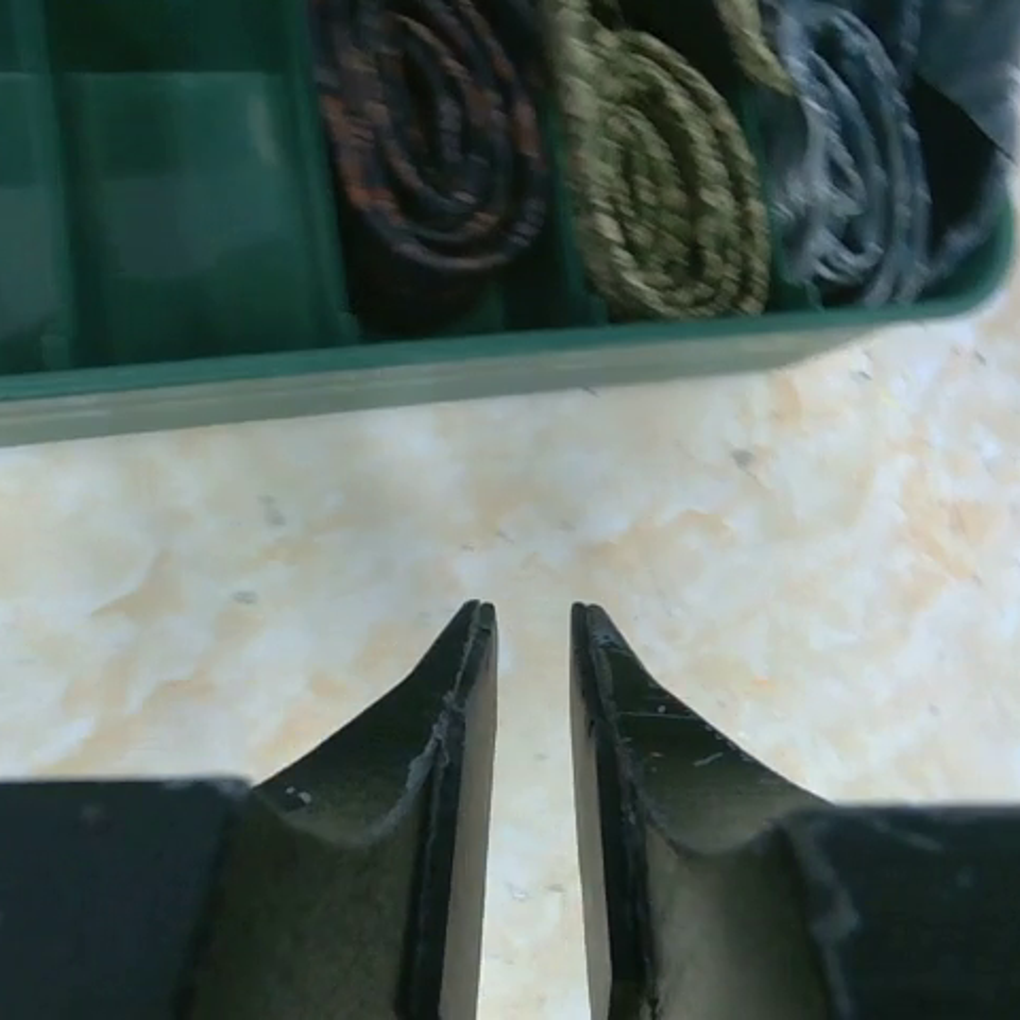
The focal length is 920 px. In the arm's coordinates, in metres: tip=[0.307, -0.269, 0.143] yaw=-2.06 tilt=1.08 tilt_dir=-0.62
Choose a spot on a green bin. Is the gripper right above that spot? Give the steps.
Green bin: pixel (1, 228)
Where the gripper would land: (426, 655)
Error right in the image ≈ -0.125 m
Error up in the image ≈ 0.117 m
Image right, in the arm's axes = (cos(yaw), sin(yaw)) = (cos(-2.06), sin(-2.06)) = (-0.470, -0.883)
Image up, in the arm's axes = (-sin(yaw), cos(yaw)) = (0.883, -0.470)
Move = error right × image right + error up × image up = -0.125 × (-0.470, -0.883) + 0.117 × (0.883, -0.470) = (0.162, 0.055) m
Target = tip + move = (0.307, -0.269) + (0.162, 0.055) = (0.469, -0.214) m
Length of the move = √(0.162² + 0.055²) = 0.171 m
Lined up (within 0.02 m)? 0.171 ≥ 0.02, so no
